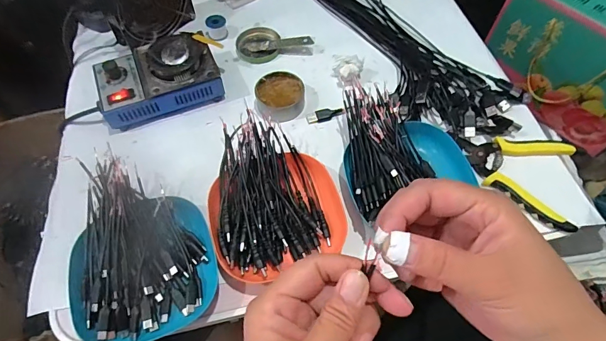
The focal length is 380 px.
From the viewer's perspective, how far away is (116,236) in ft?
1.273

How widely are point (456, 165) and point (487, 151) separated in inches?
2.33

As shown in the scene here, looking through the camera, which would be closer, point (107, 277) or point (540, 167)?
point (107, 277)

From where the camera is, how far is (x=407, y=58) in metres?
0.548

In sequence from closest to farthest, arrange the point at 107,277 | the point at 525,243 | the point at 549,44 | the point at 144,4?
1. the point at 525,243
2. the point at 107,277
3. the point at 144,4
4. the point at 549,44

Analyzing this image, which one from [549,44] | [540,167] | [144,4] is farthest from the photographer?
[549,44]

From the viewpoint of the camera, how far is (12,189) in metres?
0.823

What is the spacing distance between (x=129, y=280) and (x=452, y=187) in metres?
0.315

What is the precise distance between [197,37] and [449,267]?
17.41 inches

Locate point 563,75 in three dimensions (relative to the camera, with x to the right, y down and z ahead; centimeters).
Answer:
(51.0, -18.5, 75.2)

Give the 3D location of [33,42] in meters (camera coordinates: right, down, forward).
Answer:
(-0.474, -0.225, 0.676)

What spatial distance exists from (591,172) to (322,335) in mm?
1085

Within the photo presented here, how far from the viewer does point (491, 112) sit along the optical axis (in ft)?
1.562

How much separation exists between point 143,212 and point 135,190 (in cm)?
2.5

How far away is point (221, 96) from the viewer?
0.518 meters

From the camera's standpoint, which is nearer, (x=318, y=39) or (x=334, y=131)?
(x=334, y=131)

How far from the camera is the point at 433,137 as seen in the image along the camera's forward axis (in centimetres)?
46.2

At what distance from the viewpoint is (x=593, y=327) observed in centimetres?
21.1

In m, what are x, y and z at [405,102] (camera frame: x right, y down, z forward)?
(0.136, -0.089, 0.508)

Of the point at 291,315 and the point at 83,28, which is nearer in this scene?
the point at 291,315

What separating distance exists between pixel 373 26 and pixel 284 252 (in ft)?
1.236

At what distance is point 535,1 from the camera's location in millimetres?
709

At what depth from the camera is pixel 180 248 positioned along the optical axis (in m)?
0.399
